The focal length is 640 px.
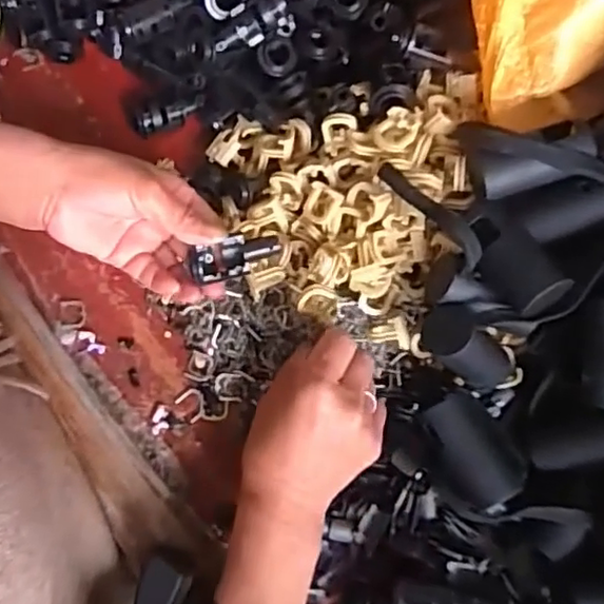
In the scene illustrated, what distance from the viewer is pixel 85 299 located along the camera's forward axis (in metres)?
0.423

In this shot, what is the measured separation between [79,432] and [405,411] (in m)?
0.204

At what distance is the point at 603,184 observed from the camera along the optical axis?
0.362 metres

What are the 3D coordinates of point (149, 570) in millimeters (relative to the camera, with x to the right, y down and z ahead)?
(-86, 150, 363)

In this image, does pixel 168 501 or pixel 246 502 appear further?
pixel 168 501

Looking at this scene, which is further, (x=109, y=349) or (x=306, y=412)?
(x=109, y=349)

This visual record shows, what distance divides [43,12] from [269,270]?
24.2 cm

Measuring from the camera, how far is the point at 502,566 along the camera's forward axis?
0.391 m

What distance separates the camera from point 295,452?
1.163 feet

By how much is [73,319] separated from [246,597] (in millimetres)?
203

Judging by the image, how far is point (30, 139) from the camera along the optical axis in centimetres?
33.6

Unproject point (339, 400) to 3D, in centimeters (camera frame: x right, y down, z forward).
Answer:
(2.0, 5.2, 35.6)

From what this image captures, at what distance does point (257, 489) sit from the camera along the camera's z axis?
0.354m

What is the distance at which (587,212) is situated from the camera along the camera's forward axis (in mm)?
369

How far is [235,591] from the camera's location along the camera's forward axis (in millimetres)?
337

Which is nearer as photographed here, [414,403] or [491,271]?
[491,271]

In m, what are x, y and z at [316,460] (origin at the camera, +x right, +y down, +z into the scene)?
(0.007, 0.085, 0.358)

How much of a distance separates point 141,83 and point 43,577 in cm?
33.0

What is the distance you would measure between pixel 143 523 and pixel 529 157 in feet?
1.020

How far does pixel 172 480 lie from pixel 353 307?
0.158 metres

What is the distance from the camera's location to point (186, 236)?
0.356 meters
